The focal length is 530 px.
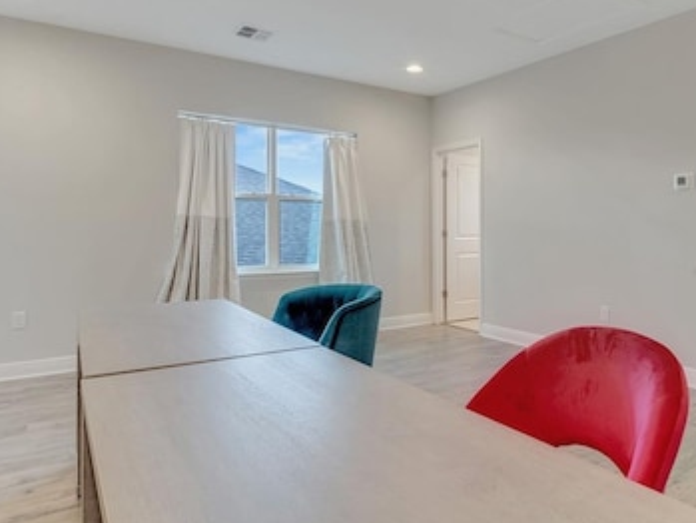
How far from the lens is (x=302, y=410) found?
43.5 inches

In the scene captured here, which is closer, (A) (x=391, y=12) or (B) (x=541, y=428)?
(B) (x=541, y=428)

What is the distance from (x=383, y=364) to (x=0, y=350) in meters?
2.71

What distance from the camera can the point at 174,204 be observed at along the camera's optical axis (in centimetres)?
469

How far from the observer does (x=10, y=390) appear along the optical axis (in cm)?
407

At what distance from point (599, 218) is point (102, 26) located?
13.1 ft

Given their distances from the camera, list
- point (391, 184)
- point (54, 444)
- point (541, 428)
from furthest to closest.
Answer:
1. point (391, 184)
2. point (54, 444)
3. point (541, 428)

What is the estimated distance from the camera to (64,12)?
3.92 m

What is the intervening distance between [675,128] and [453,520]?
142 inches

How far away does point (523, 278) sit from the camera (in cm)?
466

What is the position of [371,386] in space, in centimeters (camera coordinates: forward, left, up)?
(122, -7, -28)

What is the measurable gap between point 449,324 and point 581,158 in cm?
250

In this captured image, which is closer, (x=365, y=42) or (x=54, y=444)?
(x=54, y=444)

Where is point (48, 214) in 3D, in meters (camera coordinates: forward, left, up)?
(4.33, 2.13, 0.37)

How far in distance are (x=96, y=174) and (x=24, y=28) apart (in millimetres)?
1104

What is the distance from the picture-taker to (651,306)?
354 cm

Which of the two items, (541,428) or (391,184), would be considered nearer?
(541,428)

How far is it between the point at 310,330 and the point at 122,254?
2.23m

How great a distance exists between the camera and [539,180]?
4.43 metres

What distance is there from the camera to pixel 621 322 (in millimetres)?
3767

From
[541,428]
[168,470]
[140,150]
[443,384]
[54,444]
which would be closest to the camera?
[168,470]

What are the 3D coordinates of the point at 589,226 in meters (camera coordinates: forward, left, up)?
(3.99, -1.95, 0.28)

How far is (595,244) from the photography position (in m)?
3.94
